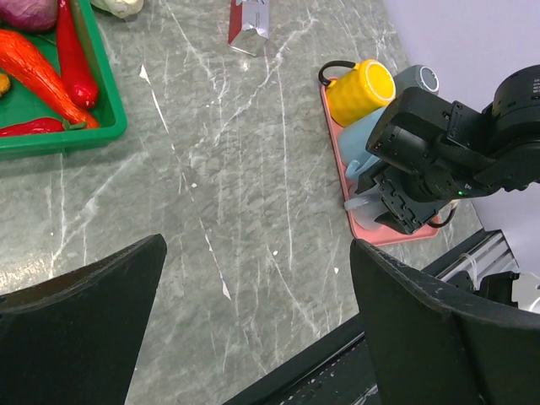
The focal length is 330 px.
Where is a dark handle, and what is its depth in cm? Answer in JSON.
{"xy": [332, 63], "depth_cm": 54.7}
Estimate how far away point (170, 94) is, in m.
0.443
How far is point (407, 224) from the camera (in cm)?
40.9
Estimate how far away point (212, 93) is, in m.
0.475
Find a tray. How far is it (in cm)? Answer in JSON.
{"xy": [21, 105], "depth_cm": 35.3}
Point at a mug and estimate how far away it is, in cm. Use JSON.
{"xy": [366, 89], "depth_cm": 50.4}
